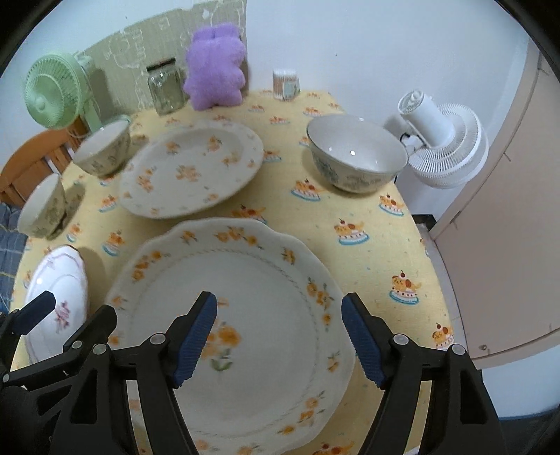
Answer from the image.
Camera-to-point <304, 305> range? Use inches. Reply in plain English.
The camera is 6.9 inches from point <304, 305>.
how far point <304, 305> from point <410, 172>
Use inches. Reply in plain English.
36.0 inches
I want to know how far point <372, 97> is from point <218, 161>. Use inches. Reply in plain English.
They're about 20.9 inches apart.
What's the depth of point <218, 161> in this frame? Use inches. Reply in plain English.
11.3 inches.
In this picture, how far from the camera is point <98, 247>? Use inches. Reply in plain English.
Its depth is about 8.5 inches.
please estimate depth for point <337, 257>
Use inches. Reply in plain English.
I'd say 8.5 inches.
